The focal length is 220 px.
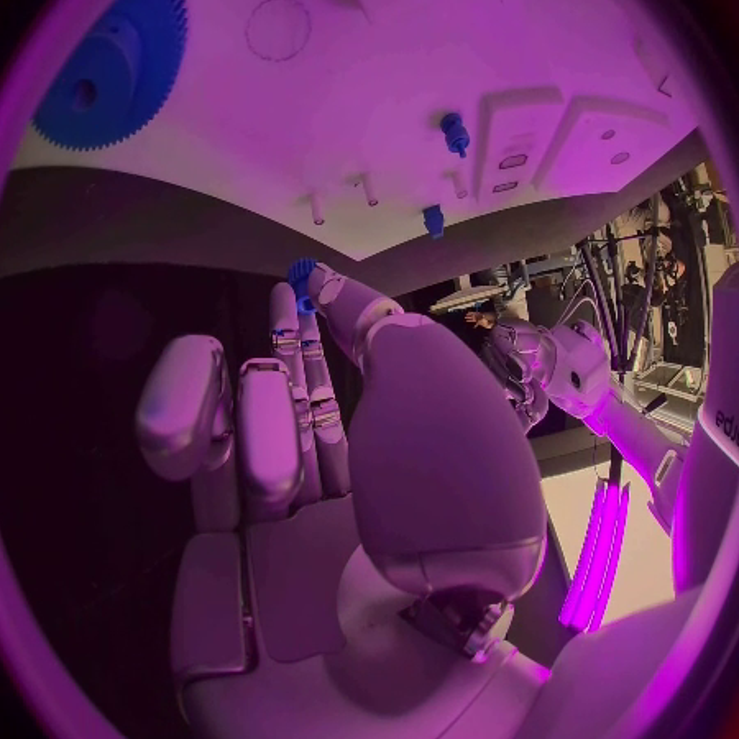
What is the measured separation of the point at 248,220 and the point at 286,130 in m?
0.095

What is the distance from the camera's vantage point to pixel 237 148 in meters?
0.080

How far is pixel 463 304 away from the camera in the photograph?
65.13 inches

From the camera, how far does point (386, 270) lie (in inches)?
16.34

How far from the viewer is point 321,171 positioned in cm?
12.2

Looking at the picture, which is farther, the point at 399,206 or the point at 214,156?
the point at 399,206

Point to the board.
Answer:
(383, 91)

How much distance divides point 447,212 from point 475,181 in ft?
0.192

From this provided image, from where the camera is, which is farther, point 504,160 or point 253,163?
point 504,160

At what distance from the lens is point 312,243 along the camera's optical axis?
238 mm

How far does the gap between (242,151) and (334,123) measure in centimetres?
5.1

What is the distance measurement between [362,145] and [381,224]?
0.111 m

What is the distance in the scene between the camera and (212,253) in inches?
6.94

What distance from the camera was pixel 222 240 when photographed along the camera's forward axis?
16.7 centimetres

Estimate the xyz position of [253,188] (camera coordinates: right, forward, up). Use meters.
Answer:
(-0.074, 0.112, 0.095)

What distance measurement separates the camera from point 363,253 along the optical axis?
0.937 feet

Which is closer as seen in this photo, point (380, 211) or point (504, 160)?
point (504, 160)

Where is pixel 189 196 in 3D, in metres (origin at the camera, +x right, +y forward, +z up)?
(-0.119, 0.099, 0.093)
